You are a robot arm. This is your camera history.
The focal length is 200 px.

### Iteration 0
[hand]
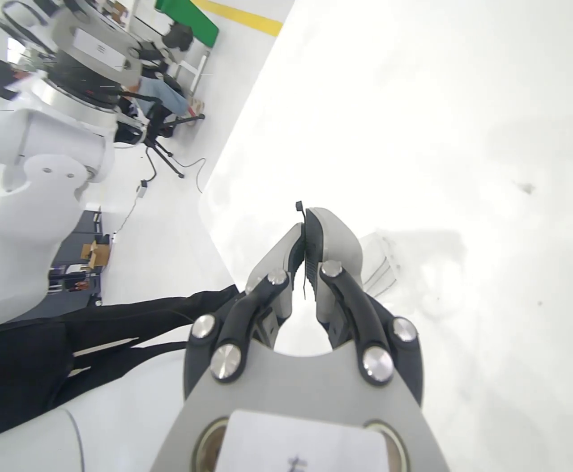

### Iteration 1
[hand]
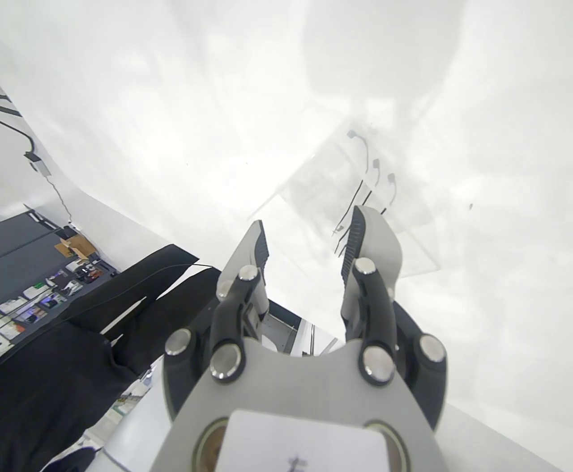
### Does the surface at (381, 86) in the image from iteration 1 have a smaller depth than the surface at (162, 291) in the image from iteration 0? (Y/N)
Y

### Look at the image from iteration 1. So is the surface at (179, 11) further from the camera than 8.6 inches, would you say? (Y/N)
N

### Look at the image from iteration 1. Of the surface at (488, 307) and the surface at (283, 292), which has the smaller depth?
the surface at (488, 307)

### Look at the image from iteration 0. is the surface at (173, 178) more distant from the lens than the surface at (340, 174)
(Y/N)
Y

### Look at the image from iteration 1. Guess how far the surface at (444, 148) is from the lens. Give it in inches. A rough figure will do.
4 inches

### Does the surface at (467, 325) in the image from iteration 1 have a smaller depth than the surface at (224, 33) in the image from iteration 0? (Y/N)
Y

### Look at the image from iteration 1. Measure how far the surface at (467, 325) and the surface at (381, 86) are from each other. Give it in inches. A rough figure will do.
8 inches

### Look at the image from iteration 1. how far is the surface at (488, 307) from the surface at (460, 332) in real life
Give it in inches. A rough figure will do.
2 inches

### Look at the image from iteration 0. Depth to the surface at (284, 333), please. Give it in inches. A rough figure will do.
14 inches

